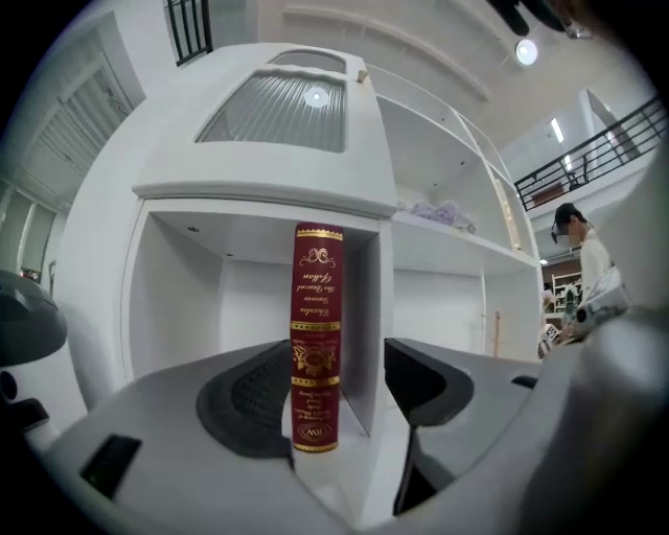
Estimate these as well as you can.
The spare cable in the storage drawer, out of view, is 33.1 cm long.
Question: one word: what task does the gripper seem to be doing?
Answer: Shelving

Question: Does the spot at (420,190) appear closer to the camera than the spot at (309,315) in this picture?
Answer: Nope

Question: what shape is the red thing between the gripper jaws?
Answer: tall, narrow rectangle

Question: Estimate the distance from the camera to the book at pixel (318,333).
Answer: 12.0 centimeters

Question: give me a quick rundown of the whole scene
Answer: A gripper with black pads is around an upright dark red book with gold lettering, in front of a white shelving unit. Most of the nearby compartments look empty, though there's a crumpled purplish bundle on a shelf to the right. Someone in a dark cap stands further back on the right, below a balcony with a dark railing.

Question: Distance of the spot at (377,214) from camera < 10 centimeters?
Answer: Nope

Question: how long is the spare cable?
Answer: The spare cable is 33.1 cm long.

